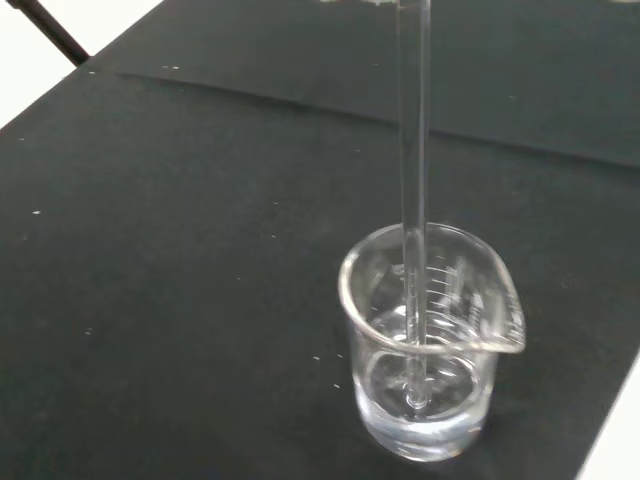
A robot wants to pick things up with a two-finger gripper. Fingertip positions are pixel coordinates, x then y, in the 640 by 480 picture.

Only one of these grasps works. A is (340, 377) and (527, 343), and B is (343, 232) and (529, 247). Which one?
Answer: A

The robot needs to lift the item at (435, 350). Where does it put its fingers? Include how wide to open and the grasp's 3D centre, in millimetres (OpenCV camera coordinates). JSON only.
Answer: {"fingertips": [[325, 333], [530, 346]], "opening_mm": 90, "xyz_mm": [46, 45, 275]}

